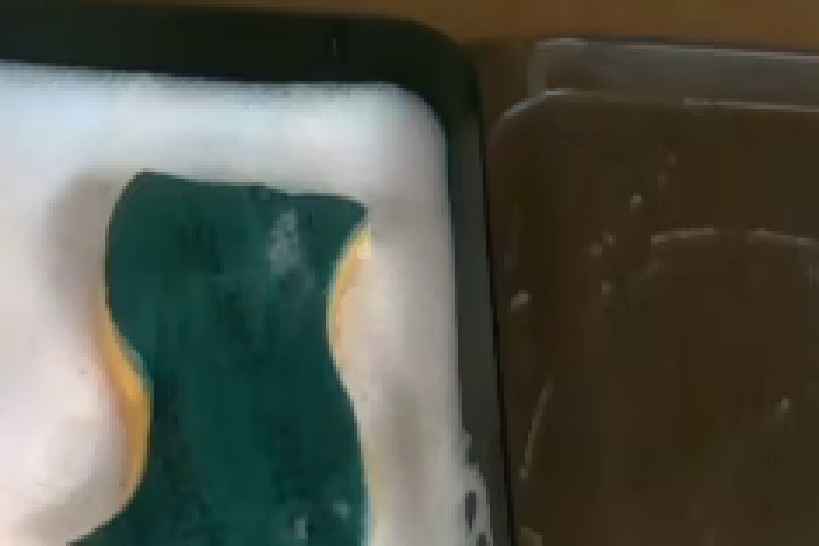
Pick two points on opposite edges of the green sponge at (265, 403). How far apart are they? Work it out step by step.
True size ≈ 5.7 cm
Endpoints: (121, 387), (351, 414)
Size in the image = √((351 - 121)² + (414 - 387)²) = 232 px
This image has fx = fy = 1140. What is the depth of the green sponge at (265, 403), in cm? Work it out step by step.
Depth = focal length × true size / size in the image = 1140 × 5.7 / 232 = 28.0 cm
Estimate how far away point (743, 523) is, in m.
0.322
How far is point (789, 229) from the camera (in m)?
0.366
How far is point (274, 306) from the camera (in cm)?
29.4
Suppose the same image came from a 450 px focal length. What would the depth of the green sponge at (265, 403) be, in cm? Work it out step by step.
Depth = focal length × true size / size in the image = 450 × 5.7 / 232 = 11.1 cm
